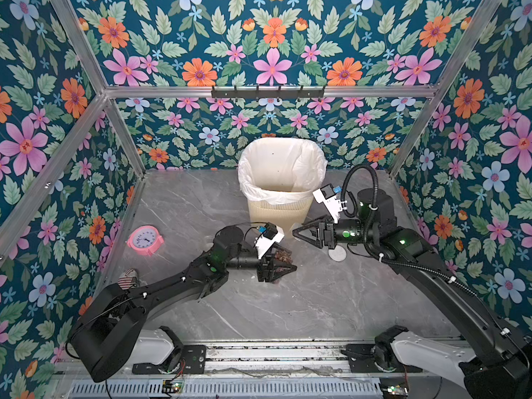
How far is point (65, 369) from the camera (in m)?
0.74
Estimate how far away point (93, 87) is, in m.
0.92
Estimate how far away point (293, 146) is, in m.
0.91
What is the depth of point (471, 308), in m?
0.43
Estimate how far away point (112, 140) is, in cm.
104.9
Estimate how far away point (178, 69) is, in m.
0.90
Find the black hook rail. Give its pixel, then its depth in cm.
(234, 93), 93.5 cm
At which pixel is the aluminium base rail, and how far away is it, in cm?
(232, 369), 73.6 cm
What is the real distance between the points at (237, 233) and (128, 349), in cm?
30.5
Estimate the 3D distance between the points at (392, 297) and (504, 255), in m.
0.32
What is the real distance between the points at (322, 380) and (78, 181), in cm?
94.1
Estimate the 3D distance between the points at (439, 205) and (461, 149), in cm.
21.2
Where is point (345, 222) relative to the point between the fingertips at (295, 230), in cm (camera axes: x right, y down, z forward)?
10.7, -2.6, -6.1
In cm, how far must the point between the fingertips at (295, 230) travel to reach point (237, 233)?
15.0
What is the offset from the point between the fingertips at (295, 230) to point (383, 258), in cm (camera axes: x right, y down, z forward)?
15.3, 3.7, -14.4
